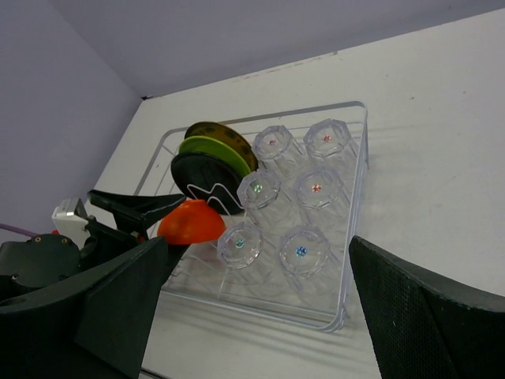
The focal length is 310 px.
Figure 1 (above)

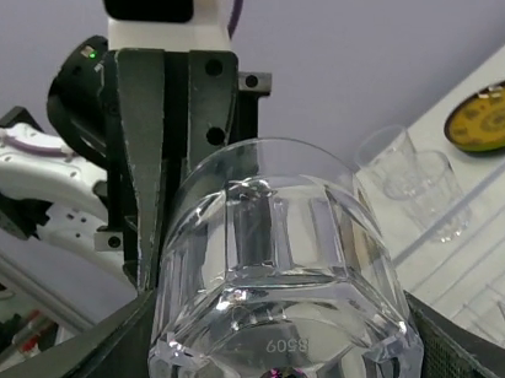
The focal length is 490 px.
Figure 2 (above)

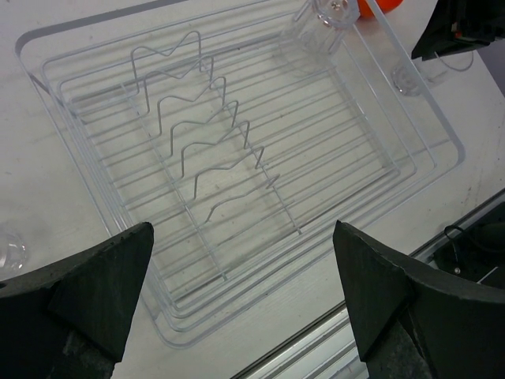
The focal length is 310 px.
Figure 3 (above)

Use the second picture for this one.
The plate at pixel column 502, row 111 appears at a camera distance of 664 mm.
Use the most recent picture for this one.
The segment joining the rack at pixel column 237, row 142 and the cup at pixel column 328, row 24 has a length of 184 mm.
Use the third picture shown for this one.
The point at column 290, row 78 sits 467 mm from the camera.
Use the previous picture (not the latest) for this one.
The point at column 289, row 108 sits 821 mm from the camera.
